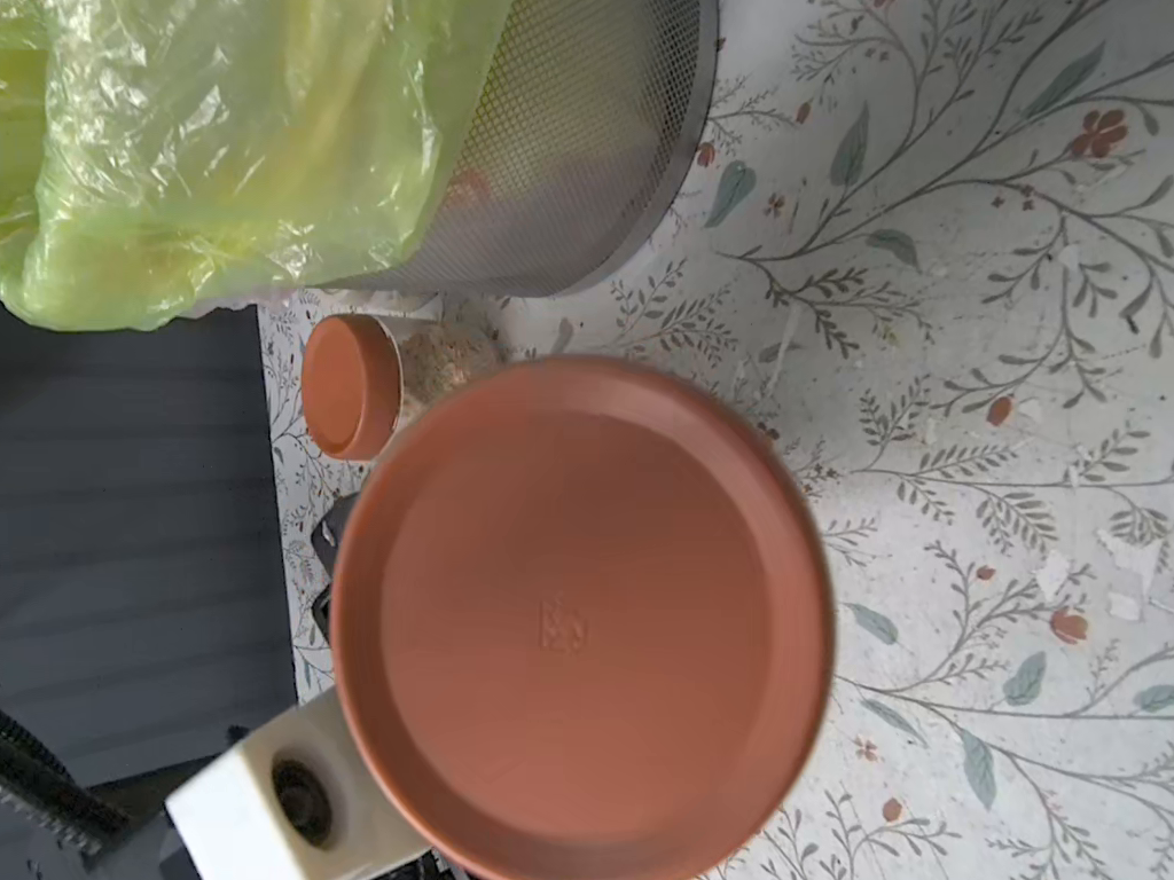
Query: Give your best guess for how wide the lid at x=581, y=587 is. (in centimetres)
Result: 7.9 cm
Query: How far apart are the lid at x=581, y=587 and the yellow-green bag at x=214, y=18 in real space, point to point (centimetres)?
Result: 17.5 cm
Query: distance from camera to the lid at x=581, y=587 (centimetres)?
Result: 12.1 cm
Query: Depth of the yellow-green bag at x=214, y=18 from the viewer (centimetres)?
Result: 19.8 cm
